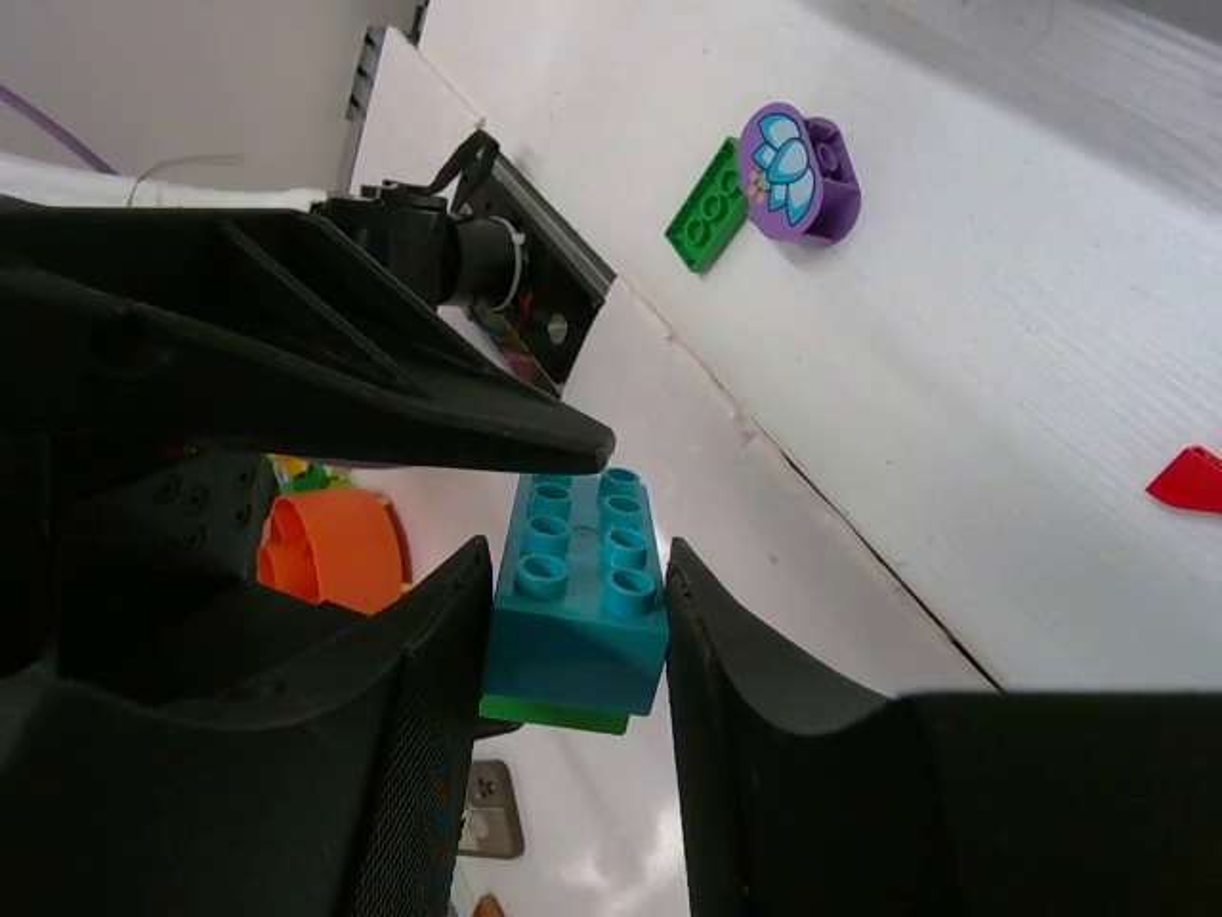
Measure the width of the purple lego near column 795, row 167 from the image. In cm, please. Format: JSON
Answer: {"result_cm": 5.2}
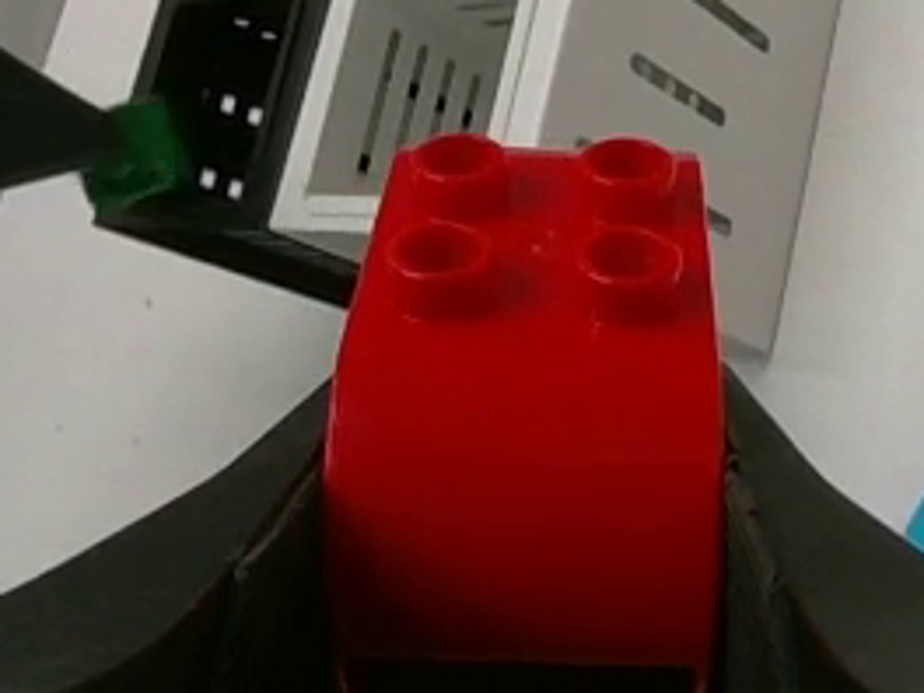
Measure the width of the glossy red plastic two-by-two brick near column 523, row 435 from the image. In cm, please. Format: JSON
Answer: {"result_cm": 3.1}
